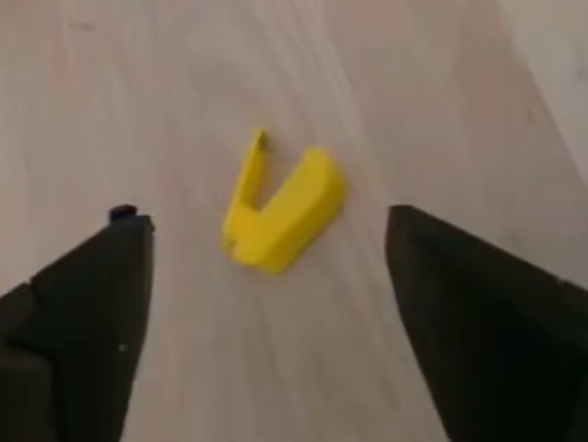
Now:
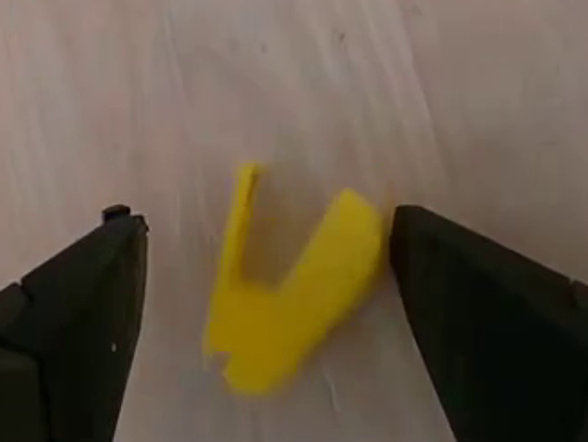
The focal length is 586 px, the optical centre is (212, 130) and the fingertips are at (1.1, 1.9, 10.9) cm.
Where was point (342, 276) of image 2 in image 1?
[306, 197]
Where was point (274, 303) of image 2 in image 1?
[266, 216]
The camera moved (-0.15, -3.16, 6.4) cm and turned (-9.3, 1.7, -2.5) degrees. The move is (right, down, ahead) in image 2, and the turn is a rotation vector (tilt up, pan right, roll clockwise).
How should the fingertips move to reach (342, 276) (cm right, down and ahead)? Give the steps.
In image 1: (306, 197)
Lens distortion: small
Corrected for the turn = (306, 197) rotated by (9.3, -1.7, 2.5) degrees = (287, 105)
Disparity in y = 105 − 276 = -171 px
Pixels from centre = 105 − 130 = -25 px
Depth = (focal length × move down − pixels from centre × move ahead) / disparity = (586 × (-3.16) − (-25) × 6.4) / (-171) = (-1851.76 − (-160)) / (-171) = -1691.76 / (-171) = 9.9 cm
Right of the camera = (x − centre x) × depth / focal length = (342 − 212) × 9.9 / 586 = 2.2 cm
Down from the camera = (y − centre y) × depth / focal length = (276 − 130) × 9.9 / 586 = 2.5 cm
Offset = (right, down, depth) − fingertips = (2.2, 2.5, 9.9) − (1.1, 1.9, 10.9) = (1.1, 0.6, -1.0) cm
Is that point where the fingertips would close? yes
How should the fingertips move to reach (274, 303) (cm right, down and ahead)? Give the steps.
In image 1: (266, 216)
Lens distortion: small
Corrected for the turn = (266, 216) rotated by (9.3, -1.7, 2.5) degrees = (246, 122)
Disparity in y = 122 − 303 = -181 px
Pixels from centre = 122 − 130 = -8 px
Depth = (focal length × move down − pixels from centre × move ahead) / disparity = (586 × (-3.16) − (-8) × 6.4) / (-181) = (-1851.76 − (-51.2)) / (-181) = -1800.56 / (-181) = 9.9 cm
Right of the camera = (x − centre x) × depth / focal length = (274 − 212) × 9.9 / 586 = 1.0 cm
Down from the camera = (y − centre y) × depth / focal length = (303 − 130) × 9.9 / 586 = 2.9 cm
Offset = (right, down, depth) − fingertips = (1.0, 2.9, 9.9) − (1.1, 1.9, 10.9) = (-0.1, 1.0, -1.0) cm
Is that point where the fingertips would close? yes
